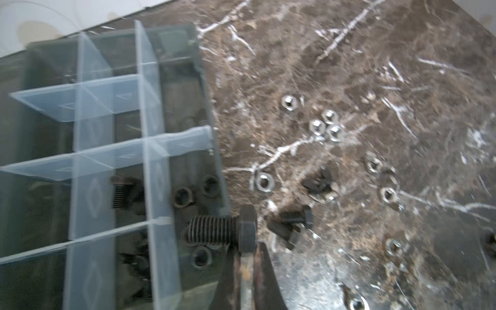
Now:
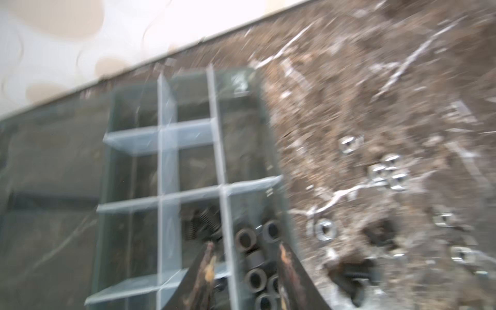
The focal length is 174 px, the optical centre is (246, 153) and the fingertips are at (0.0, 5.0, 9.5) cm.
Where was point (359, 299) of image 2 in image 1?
[291, 241]
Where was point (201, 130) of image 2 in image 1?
[131, 88]
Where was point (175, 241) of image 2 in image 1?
[102, 205]
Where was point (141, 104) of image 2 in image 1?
[72, 69]
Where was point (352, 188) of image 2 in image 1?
[293, 145]
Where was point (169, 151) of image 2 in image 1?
[96, 112]
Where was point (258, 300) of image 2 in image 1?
[194, 254]
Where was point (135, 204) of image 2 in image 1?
[47, 162]
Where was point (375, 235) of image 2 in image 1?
[313, 185]
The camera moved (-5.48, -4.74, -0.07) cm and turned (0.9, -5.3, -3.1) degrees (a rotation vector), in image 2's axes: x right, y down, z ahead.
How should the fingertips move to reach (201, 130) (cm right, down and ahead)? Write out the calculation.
Same point in image 1: (131, 88)
Lens distortion: small
With the camera's turn undone = (131, 88) rotated by (-0.9, 5.3, 3.1) degrees = (157, 89)
Shift in x = 157 - 201 = -44 px
Pixels from centre = 157 - 246 = -89 px
Depth = (focal length * move right - pixels from centre * move ahead) / shift = (174 * (-5.48) - (-89) * (-0.07)) / (-44) = (-953.52 - 6.23) / (-44) = -959.75 / (-44) = 21.8 cm
Right of the camera: about -5.5 cm
Down from the camera: about -2.7 cm
From the fingertips = (right, down, depth) - fingertips = (-5.5, -2.7, 21.8) - (0.0, 5.0, 9.5) = (-5.5, -7.7, 12.3) cm
If I closed now, would that point be between the fingertips? no
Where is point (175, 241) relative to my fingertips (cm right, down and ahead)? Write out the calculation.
Same point in image 1: (102, 205)
Lens distortion: small
With the camera's turn undone = (102, 205) rotated by (-0.9, 5.3, 3.1) degrees = (124, 197)
Shift in x = 124 - 175 = -51 px
Pixels from centre = 124 - 246 = -122 px
Depth = (focal length * move right - pixels from centre * move ahead) / shift = (174 * (-5.48) - (-122) * (-0.07)) / (-51) = (-953.52 - 8.54) / (-51) = -962.06 / (-51) = 18.9 cm
Right of the camera: about -7.6 cm
Down from the camera: about 8.9 cm
From the fingertips = (right, down, depth) - fingertips = (-7.6, 8.9, 18.9) - (0.0, 5.0, 9.5) = (-7.6, 3.9, 9.4) cm
If I closed now, would that point be between the fingertips? no
